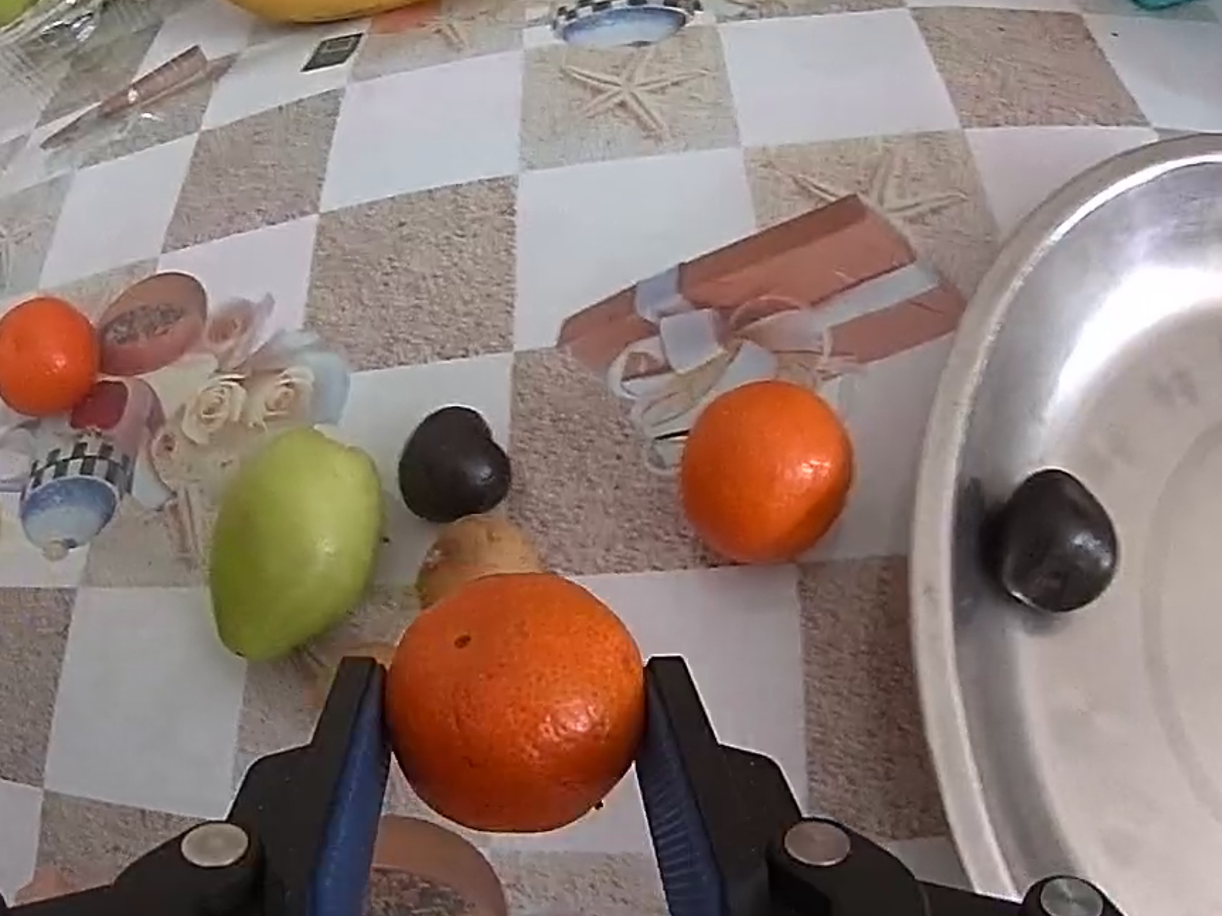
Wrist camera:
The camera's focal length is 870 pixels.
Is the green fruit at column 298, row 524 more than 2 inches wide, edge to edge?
Nope.
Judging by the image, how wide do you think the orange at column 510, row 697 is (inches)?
Approximately 1.2 inches.
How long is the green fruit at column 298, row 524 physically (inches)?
Approximately 2.0 inches.
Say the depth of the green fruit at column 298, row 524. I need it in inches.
Approximately 7.1 inches.
